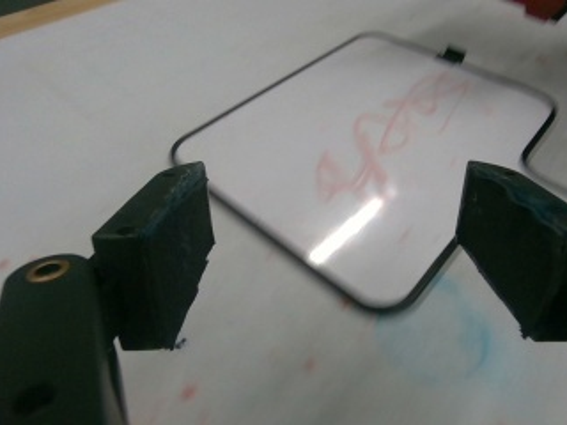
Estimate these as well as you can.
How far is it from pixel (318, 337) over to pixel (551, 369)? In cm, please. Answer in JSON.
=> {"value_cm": 9.1}
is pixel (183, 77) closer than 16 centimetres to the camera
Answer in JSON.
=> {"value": false}
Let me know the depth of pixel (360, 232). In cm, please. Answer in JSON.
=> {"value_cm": 18.4}
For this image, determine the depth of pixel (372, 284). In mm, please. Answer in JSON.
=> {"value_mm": 166}
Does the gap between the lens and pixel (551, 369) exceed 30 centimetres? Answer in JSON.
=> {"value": false}
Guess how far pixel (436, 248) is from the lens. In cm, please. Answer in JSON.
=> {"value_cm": 17.5}
